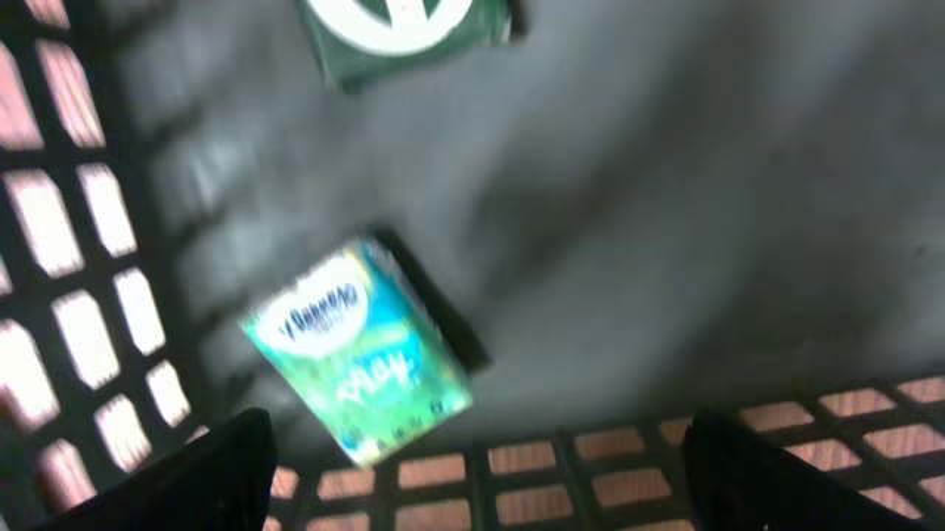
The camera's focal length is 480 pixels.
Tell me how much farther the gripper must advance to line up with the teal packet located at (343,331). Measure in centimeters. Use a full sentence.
The approach depth from the fingertips to the teal packet located at (343,331) is about 6.8 cm.
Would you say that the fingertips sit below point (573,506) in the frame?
No.
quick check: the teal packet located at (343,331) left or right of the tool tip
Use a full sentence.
Horizontally, the teal packet located at (343,331) is offset from the gripper to the left.
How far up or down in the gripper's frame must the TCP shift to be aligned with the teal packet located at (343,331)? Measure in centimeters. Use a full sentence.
For the arm to point straight at the teal packet located at (343,331), its up/down shift in the gripper frame is 2.1 cm down.
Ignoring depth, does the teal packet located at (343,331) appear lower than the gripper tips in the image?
No.
